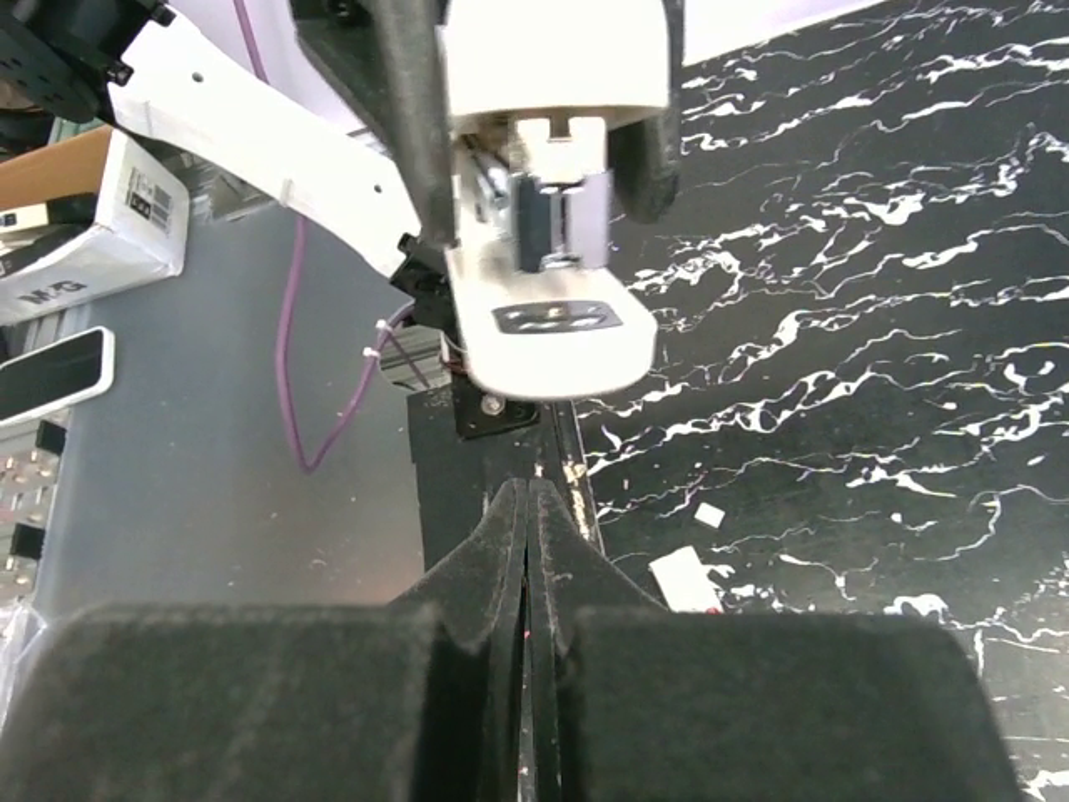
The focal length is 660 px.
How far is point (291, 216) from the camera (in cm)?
71.2
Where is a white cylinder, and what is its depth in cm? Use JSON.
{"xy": [521, 57], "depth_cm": 8.1}
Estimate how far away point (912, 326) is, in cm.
48.1
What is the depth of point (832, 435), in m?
0.463
